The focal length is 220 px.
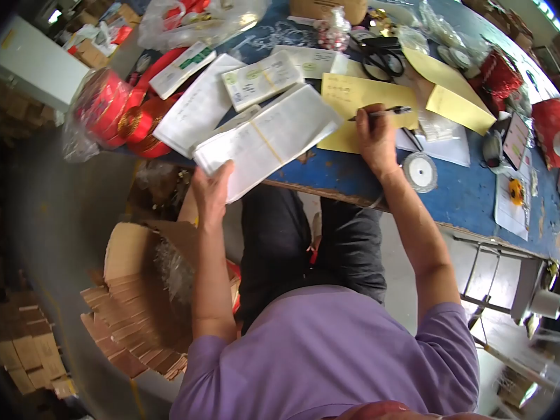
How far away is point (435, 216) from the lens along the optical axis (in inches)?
14.10

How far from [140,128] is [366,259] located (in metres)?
0.592

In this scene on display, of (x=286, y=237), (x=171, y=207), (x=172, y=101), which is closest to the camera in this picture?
(x=172, y=101)

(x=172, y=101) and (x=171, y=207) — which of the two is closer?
(x=172, y=101)

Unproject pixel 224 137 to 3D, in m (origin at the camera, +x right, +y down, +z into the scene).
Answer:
(-0.101, -0.133, 0.369)

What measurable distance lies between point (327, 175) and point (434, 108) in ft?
0.870

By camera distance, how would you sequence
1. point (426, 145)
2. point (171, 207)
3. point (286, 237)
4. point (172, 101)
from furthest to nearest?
point (171, 207) → point (286, 237) → point (172, 101) → point (426, 145)

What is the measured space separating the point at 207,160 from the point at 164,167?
69.0 centimetres

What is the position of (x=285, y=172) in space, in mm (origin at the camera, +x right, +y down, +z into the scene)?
(10, -70, 399)

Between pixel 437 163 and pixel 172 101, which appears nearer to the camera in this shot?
pixel 437 163

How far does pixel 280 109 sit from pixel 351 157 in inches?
6.43

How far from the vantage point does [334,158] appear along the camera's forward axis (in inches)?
15.20

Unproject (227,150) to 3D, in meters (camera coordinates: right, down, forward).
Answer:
(-0.097, -0.109, 0.374)

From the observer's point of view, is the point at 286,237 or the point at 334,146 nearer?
the point at 334,146

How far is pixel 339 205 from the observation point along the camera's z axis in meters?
0.509

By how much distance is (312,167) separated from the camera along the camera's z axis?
395 millimetres

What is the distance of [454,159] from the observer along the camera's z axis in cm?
34.9

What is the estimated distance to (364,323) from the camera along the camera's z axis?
0.223m

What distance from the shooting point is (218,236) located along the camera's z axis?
0.360 m

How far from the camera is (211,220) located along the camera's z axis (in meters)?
0.337

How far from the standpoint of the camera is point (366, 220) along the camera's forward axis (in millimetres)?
485

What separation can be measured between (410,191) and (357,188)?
10.1 cm

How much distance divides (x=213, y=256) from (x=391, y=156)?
34.9 centimetres
